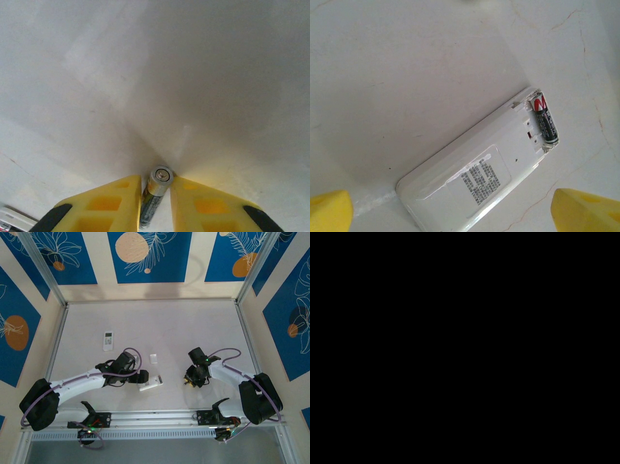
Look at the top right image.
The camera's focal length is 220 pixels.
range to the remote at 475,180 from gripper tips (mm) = 49
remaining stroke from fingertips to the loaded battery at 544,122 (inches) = 3.2
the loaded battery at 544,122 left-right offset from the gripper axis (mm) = right 71
